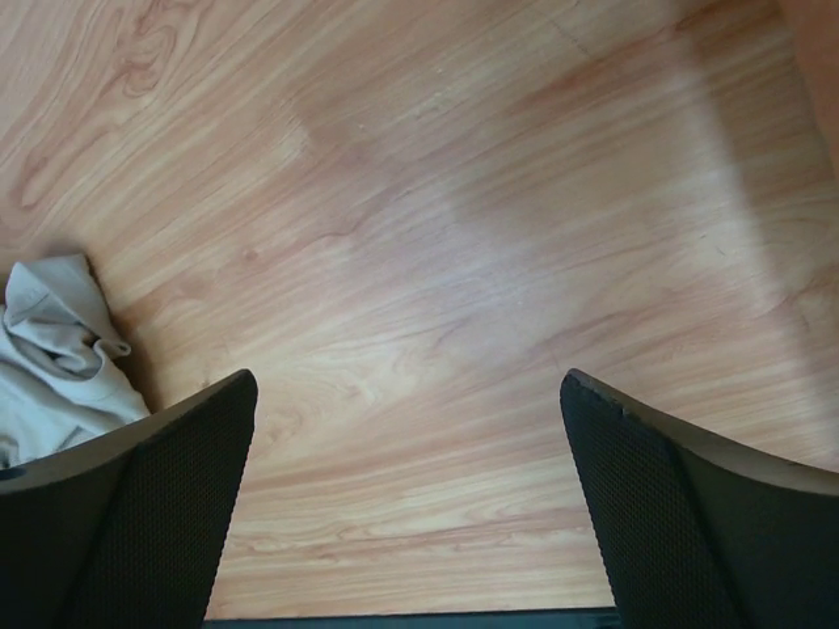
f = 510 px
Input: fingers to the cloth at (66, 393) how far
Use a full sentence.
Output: Measured from the fingertips, the cloth at (66, 393) is 254mm away.
